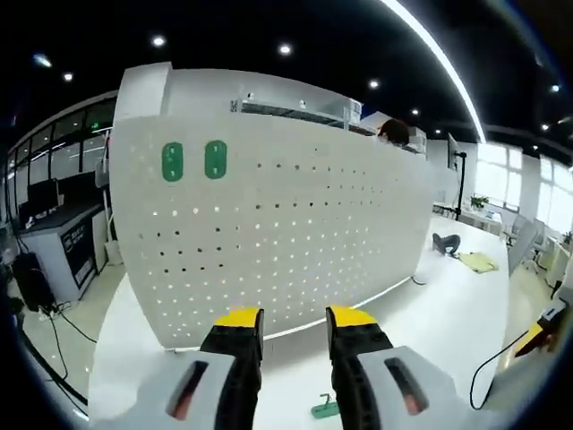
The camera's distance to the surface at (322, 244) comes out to 29.6 cm.
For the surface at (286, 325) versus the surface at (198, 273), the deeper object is the surface at (286, 325).
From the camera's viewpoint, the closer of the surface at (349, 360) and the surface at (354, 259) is the surface at (349, 360).
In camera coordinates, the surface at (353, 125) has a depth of 250.6 cm.
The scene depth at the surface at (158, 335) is 21.3 cm.
